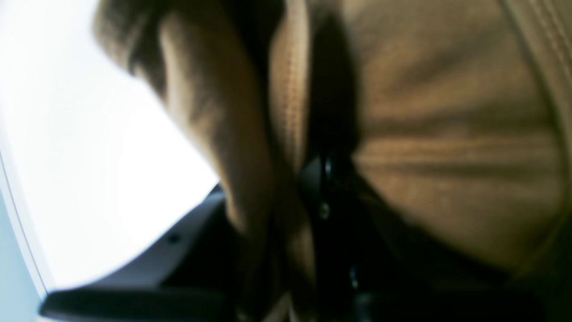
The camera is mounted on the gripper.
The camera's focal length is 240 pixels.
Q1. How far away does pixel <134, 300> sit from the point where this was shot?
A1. Measured from the camera, pixel <134, 300> is 4.0 cm away.

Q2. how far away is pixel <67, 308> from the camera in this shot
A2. From the lens, pixel <67, 308> is about 3.9 cm away.

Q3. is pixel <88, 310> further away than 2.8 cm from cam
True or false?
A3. true

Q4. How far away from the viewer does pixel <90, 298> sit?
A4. The distance from the camera to pixel <90, 298> is 4.0 cm.

